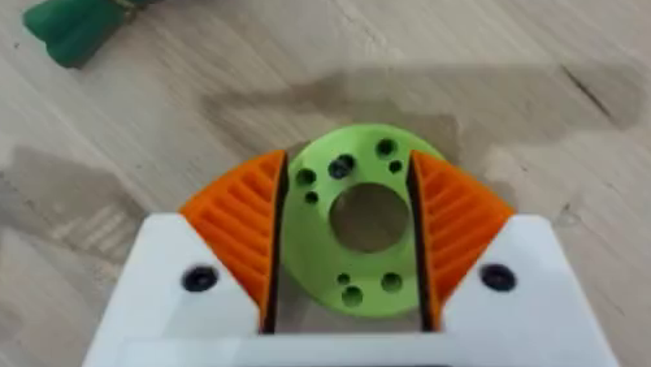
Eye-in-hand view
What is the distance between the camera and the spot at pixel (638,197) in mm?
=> The camera is 220 mm from the spot at pixel (638,197).
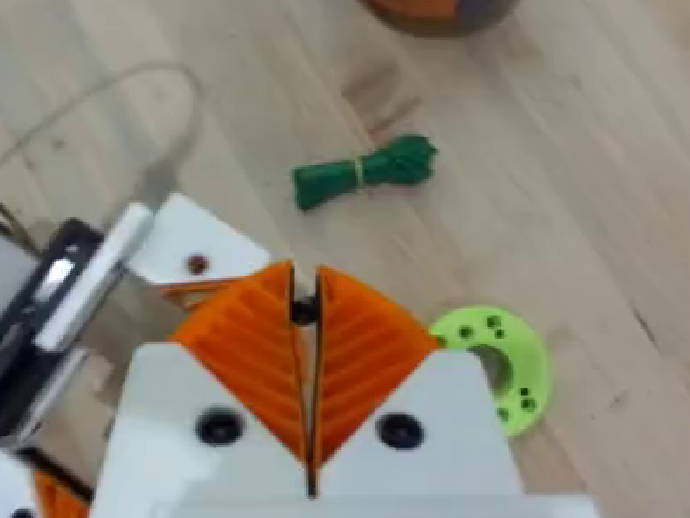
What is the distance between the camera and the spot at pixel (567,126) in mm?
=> The camera is 464 mm from the spot at pixel (567,126).
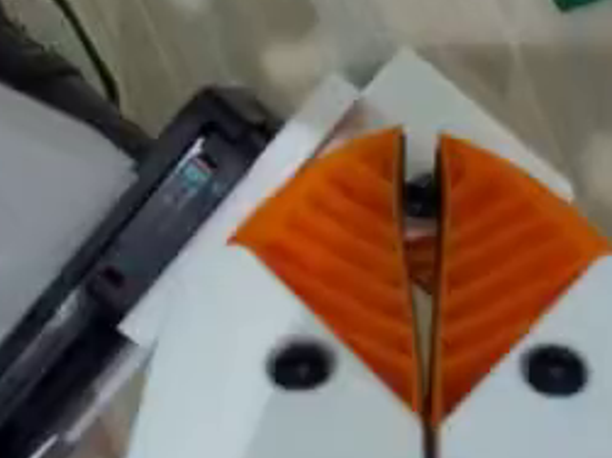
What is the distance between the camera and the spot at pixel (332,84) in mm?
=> The camera is 190 mm from the spot at pixel (332,84).
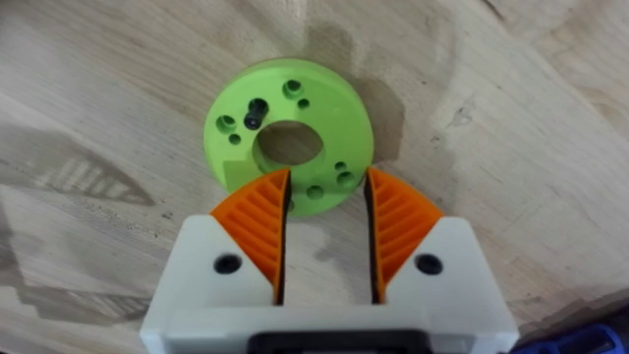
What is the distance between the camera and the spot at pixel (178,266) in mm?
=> The camera is 142 mm from the spot at pixel (178,266).
